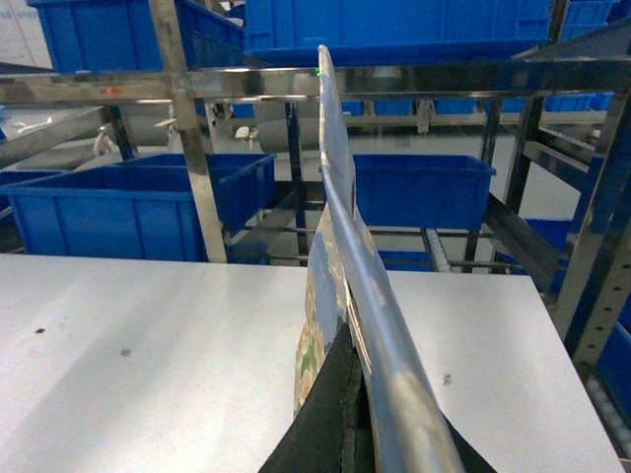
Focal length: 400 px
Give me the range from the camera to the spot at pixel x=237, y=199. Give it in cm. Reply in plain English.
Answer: Around 103.2 centimetres.
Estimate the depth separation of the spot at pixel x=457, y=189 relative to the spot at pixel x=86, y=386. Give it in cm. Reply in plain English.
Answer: My estimate is 51.2 centimetres.
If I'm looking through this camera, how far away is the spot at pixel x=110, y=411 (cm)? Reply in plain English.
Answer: 48.5 centimetres from the camera.
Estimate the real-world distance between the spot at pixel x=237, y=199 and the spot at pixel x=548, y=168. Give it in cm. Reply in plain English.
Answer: ~80.7 centimetres
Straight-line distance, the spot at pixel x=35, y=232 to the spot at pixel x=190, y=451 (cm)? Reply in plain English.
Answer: Best guess: 71.5 centimetres.
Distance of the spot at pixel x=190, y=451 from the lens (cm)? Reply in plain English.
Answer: The spot at pixel x=190, y=451 sits about 43.5 centimetres away.
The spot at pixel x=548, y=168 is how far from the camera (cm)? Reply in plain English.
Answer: Its depth is about 101.4 centimetres.
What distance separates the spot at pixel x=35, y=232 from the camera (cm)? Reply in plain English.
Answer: Around 87.9 centimetres.
